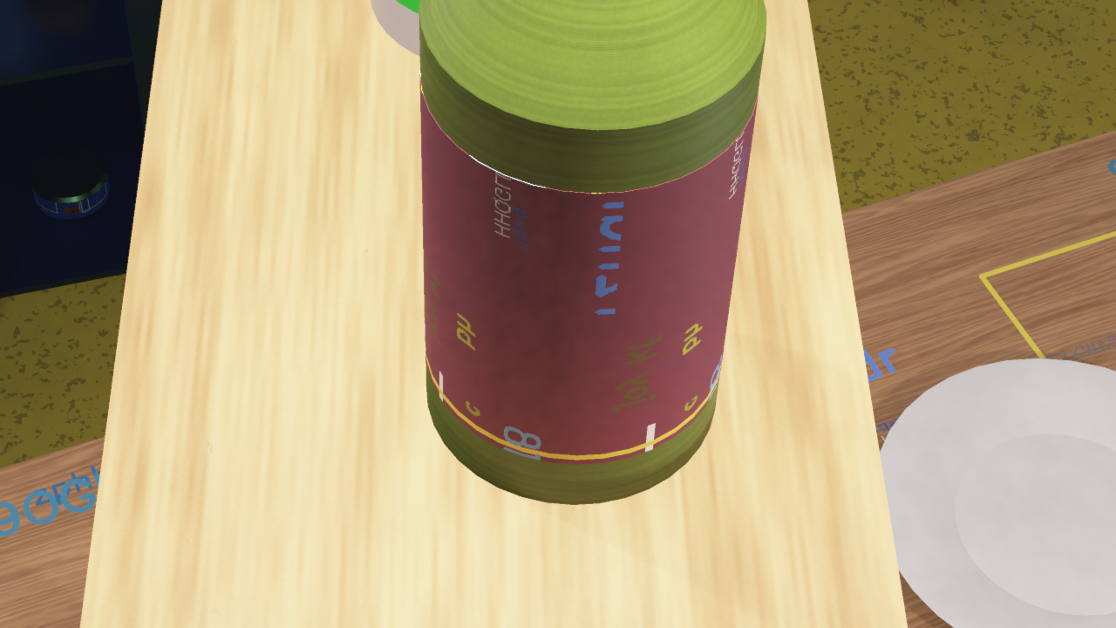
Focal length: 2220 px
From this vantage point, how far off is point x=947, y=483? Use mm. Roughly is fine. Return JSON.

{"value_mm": 1140}

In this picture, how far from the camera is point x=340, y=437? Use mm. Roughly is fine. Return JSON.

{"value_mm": 511}

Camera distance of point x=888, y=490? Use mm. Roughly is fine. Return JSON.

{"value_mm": 1126}

